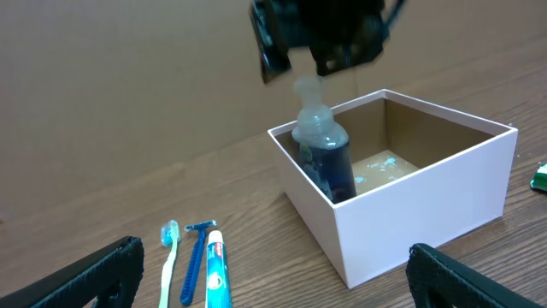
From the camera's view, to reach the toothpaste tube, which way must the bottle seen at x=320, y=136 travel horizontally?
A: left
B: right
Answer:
A
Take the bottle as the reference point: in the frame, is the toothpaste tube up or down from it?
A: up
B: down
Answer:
B
